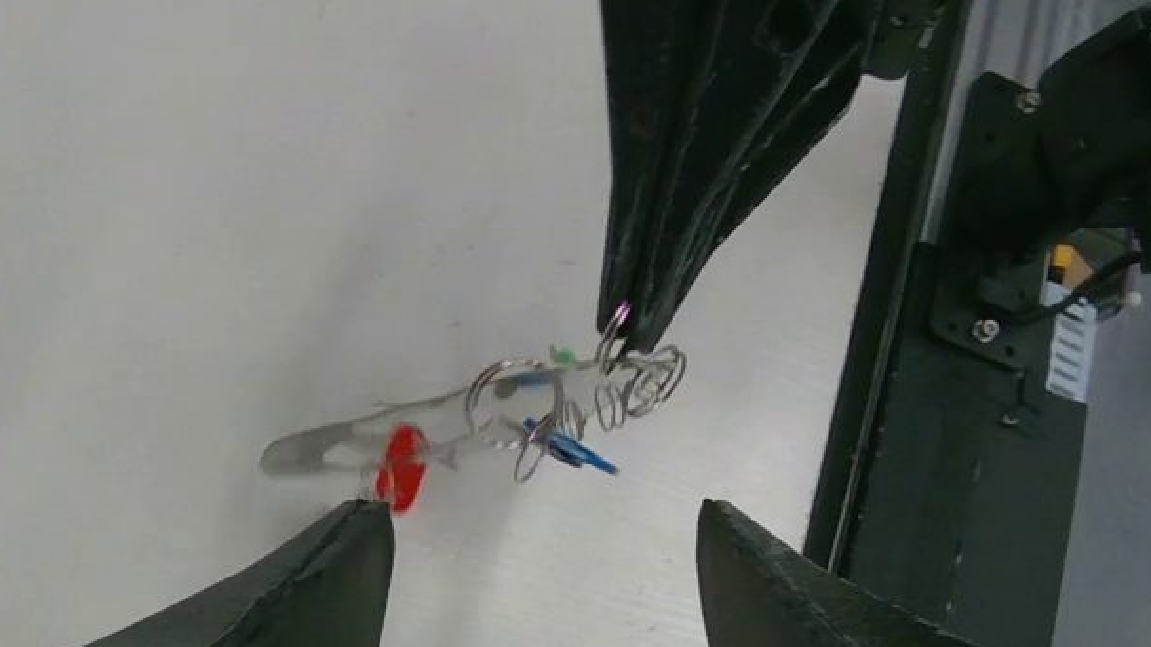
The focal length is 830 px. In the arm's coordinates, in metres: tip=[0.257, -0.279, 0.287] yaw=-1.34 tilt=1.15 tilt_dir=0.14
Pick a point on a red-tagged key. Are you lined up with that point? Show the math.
Red-tagged key: pixel (400, 476)
Where the gripper would land if lowered vertically: (440, 595)
Gap right in the image ≈ -0.022 m
Gap up in the image ≈ 0.056 m
Image right, in the arm's axes = (cos(yaw), sin(yaw)) = (cos(-1.34), sin(-1.34)) = (0.229, -0.973)
Image up, in the arm's axes = (-sin(yaw), cos(yaw)) = (0.973, 0.229)
Move = gap right × image right + gap up × image up = -0.022 × (0.229, -0.973) + 0.056 × (0.973, 0.229) = (0.049, 0.034) m
New position = tip + move = (0.257, -0.279) + (0.049, 0.034) = (0.306, -0.245) m
Length of the move = √(0.049² + 0.034²) = 0.060 m
Lined up (within 0.02 m)? 0.060 ≥ 0.02, so no
